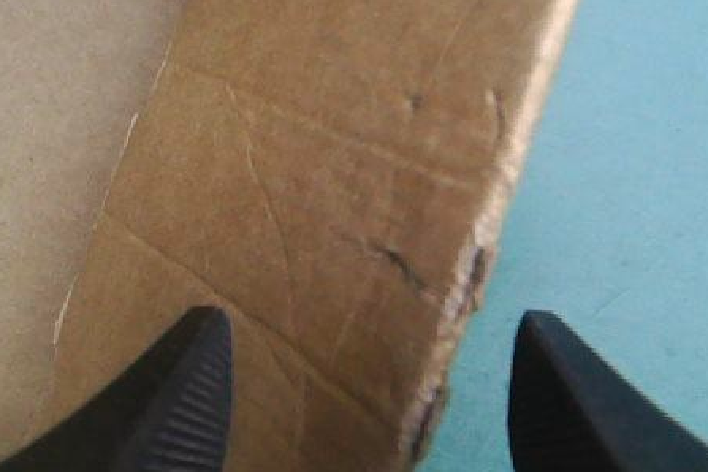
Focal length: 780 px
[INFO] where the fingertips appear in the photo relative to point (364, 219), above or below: below
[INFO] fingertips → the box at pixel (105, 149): 12.1 cm
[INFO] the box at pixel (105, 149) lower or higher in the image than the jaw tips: higher
